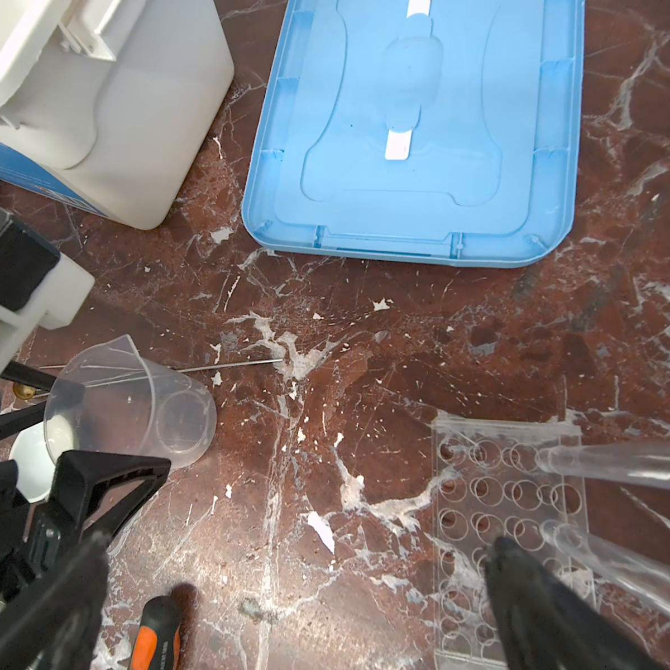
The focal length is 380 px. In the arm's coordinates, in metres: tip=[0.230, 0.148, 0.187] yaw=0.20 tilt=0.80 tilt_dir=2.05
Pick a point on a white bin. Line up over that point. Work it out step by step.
White bin: pixel (68, 94)
Going straight down, the gripper lands at: (360, 492)
Offset right in the image ≈ -0.148 m
Offset up in the image ≈ 0.223 m
Image right, in the arm's axes = (cos(yaw), sin(yaw)) = (cos(0.20), sin(0.20)) = (0.980, 0.199)
Image up, in the arm's axes = (-sin(yaw), cos(yaw)) = (-0.199, 0.980)
Move = offset right × image right + offset up × image up = -0.148 × (0.980, 0.199) + 0.223 × (-0.199, 0.980) = (-0.189, 0.189) m
New position = tip + move = (0.230, 0.148) + (-0.189, 0.189) = (0.041, 0.337) m
Length of the move = √((-0.189)² + 0.189²) = 0.267 m
Lined up before moving (within 0.02 m)? 0.267 ≥ 0.02, so no
